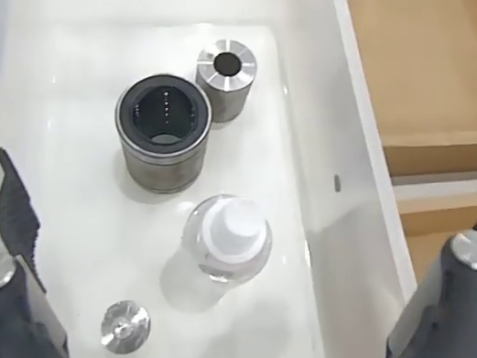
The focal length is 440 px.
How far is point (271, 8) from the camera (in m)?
0.34
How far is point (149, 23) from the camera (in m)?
0.34
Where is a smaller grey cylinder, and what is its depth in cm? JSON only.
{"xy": [227, 79], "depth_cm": 27.5}
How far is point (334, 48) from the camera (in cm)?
25.8
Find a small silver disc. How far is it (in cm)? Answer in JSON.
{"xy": [124, 325], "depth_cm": 21.4}
